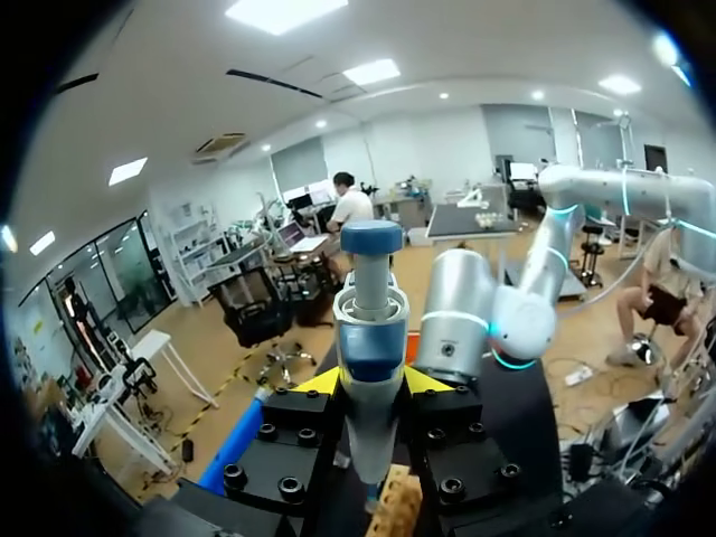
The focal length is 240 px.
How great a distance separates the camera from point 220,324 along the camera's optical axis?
2.797m

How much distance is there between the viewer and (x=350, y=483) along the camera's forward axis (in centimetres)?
36.9

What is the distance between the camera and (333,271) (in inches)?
110.94

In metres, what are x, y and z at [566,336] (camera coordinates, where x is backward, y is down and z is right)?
(-1.352, 0.446, 1.549)

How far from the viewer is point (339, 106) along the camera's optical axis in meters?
3.049

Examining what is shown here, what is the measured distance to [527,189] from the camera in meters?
3.599

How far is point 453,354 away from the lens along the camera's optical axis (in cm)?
27.0

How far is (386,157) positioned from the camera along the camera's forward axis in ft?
15.065

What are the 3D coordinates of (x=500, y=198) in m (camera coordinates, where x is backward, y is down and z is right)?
(-3.932, -1.577, 2.550)

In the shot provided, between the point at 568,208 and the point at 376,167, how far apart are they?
4.985 meters

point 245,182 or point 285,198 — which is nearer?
point 245,182

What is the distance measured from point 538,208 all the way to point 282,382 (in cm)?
509.9

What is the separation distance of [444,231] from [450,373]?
1.630 m

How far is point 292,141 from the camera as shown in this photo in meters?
4.691

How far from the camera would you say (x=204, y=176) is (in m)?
3.747

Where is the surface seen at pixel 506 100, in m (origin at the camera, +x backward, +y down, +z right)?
(-3.112, -3.577, 2.721)

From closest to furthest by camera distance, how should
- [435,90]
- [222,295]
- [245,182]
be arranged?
1. [222,295]
2. [435,90]
3. [245,182]

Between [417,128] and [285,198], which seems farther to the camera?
[285,198]

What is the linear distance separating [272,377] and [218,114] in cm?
304.1

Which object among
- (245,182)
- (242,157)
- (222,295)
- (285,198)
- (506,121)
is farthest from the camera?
(285,198)

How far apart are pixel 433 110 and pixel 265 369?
210.84 inches

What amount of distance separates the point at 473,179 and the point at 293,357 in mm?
4776

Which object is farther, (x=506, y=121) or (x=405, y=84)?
(x=506, y=121)
